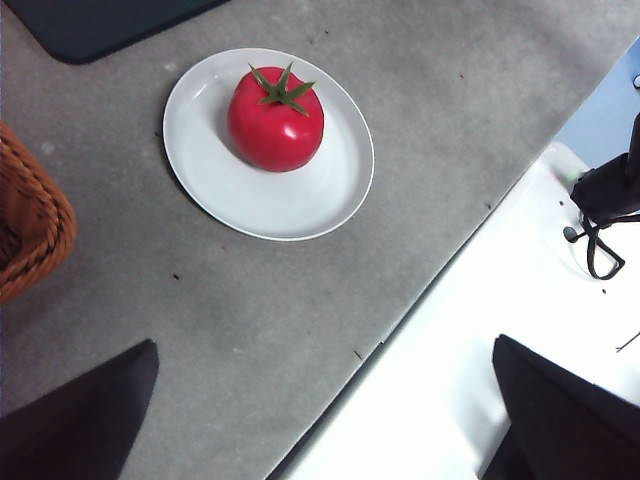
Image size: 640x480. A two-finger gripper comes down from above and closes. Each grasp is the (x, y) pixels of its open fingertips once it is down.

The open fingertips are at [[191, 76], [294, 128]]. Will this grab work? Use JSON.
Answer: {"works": false, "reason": "finger_hits_object"}

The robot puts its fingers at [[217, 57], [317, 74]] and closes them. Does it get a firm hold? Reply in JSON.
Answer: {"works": false, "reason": "misses"}

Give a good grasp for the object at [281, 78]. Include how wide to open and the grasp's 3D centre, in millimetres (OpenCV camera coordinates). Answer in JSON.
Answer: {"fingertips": [[225, 97], [326, 145]], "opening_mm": 90, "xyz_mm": [-42, -98, 375]}

